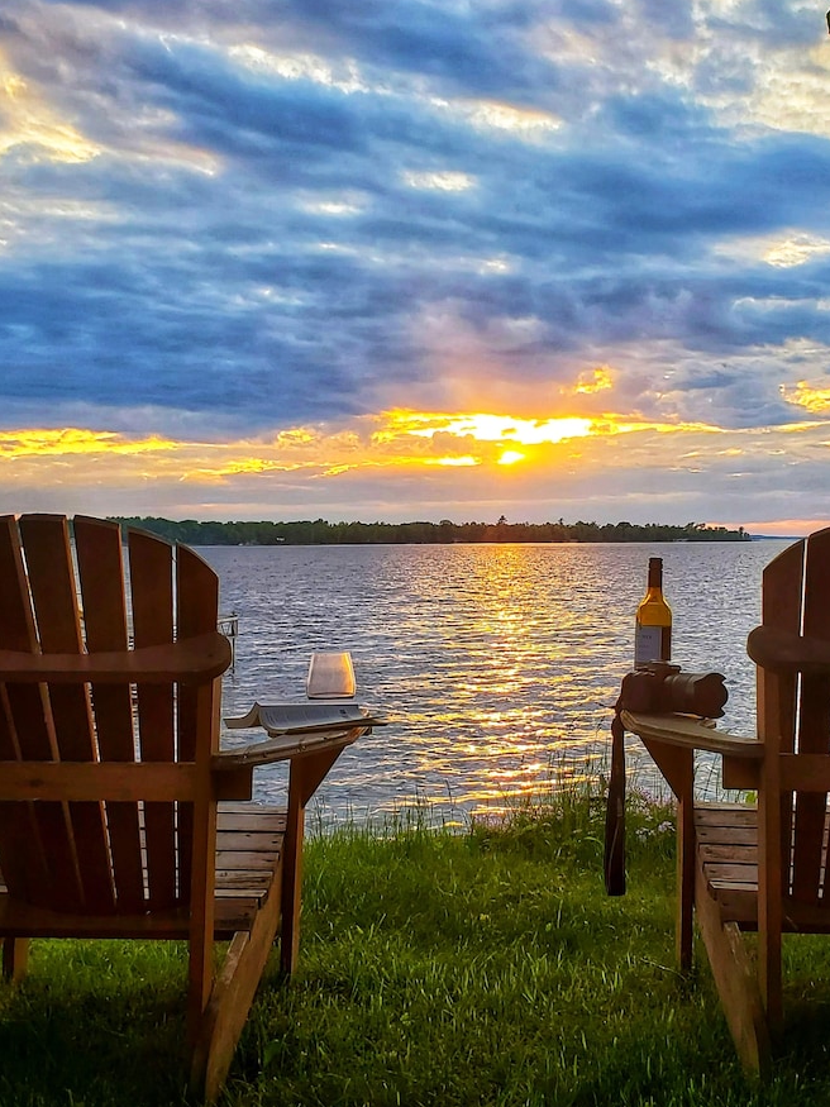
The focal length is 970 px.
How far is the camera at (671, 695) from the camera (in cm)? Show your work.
Endpoints: (620, 686), (727, 695)
Physical size ≈ 36.2 cm
Apparent size = √((727 − 620)² + (695 − 686)²) = 107 px
Depth = focal length × physical size / apparent size = 970 × 36.2 / 107 = 328.2 cm
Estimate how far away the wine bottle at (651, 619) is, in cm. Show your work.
Endpoints: (655, 557), (652, 666)
Physical size ≈ 39.0 cm
Apparent size = √((655 − 652)² + (666 − 557)²) = 109 px
Depth = focal length × physical size / apparent size = 970 × 39.0 / 109 = 347.1 cm
